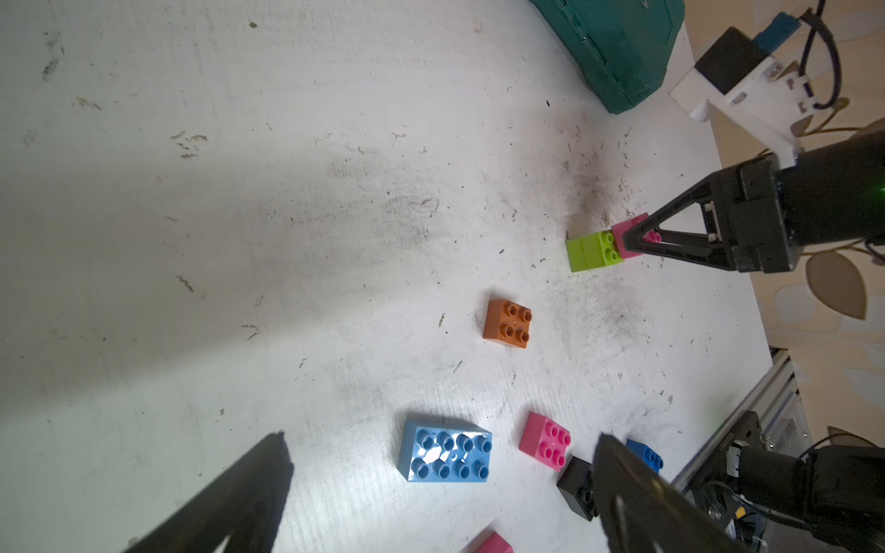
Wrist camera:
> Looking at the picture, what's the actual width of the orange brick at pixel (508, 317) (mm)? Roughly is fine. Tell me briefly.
Approximately 36 millimeters.
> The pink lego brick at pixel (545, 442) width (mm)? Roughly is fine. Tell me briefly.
Approximately 37 millimeters.
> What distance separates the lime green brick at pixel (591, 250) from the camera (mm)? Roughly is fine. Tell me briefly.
Roughly 305 millimeters from the viewpoint.
